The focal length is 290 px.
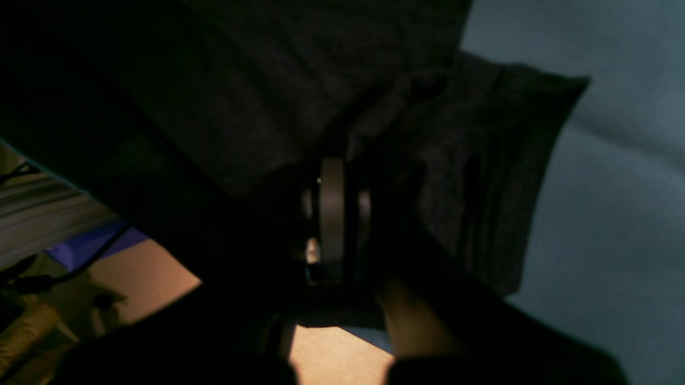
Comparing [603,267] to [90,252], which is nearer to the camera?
[603,267]

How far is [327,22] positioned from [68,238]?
40.9cm

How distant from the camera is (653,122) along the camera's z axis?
0.136m

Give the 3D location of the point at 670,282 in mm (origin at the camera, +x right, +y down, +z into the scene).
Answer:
(172, 47, 151)

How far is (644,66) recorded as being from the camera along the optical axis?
13.2 centimetres

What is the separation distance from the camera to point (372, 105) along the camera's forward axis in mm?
147

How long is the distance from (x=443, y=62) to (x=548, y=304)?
0.480 feet

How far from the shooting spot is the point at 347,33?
0.144 m

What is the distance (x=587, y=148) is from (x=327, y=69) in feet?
0.446

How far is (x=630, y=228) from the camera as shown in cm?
14.9

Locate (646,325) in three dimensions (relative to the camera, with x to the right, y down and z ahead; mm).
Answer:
(167, 73, 158)

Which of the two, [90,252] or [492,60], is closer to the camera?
[492,60]

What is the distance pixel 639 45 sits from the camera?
0.131 metres

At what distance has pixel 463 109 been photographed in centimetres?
14.1

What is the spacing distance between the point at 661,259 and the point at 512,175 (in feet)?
0.307

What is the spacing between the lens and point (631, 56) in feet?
0.434

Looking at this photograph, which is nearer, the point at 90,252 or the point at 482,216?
the point at 482,216

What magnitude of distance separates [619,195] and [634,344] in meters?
0.089

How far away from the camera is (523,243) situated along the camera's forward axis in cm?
15.1

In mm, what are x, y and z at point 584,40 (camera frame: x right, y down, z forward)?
(112, -71, 135)

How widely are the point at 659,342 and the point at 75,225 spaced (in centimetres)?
53.9
